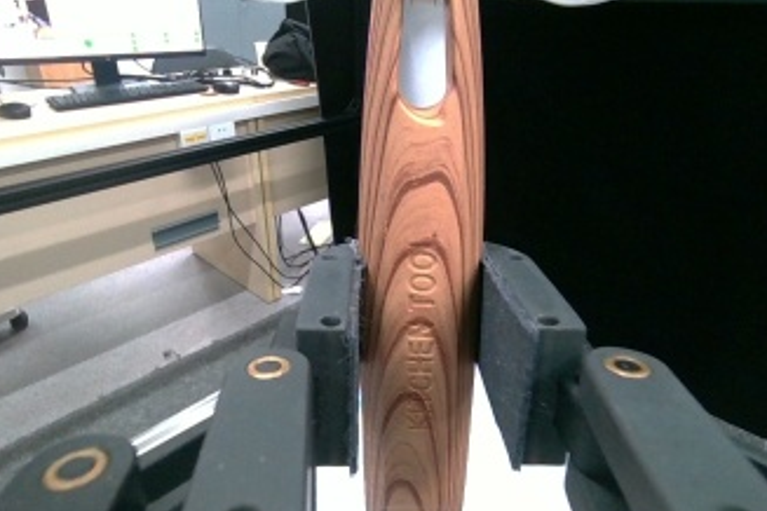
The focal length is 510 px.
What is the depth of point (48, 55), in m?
1.47
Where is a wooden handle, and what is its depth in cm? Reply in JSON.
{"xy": [423, 141], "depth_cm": 10.0}
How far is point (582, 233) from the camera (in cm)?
110.5
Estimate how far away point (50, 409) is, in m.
1.46
